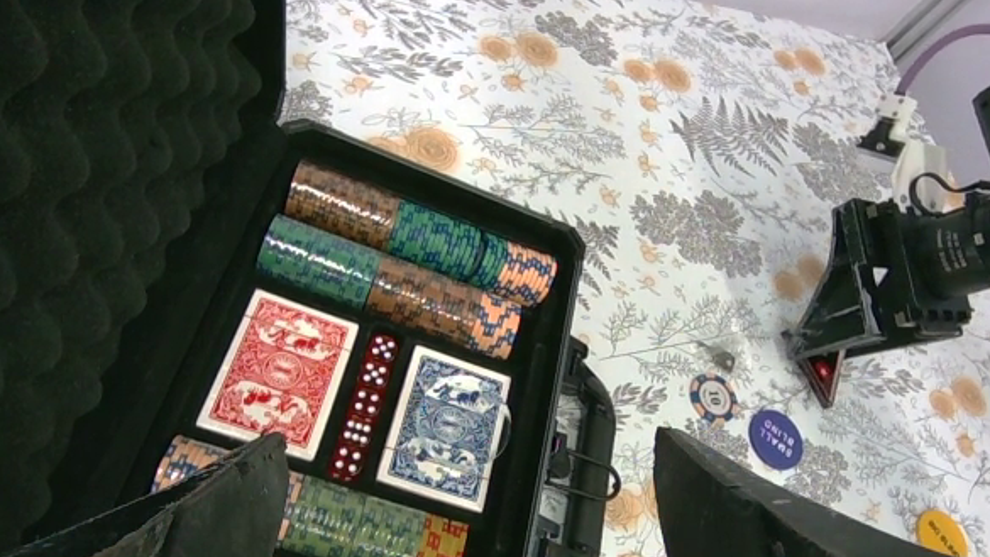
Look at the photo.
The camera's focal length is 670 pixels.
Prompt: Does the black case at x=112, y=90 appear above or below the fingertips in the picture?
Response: above

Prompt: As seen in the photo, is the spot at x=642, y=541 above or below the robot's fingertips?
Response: below

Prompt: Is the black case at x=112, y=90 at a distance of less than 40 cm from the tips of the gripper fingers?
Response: yes

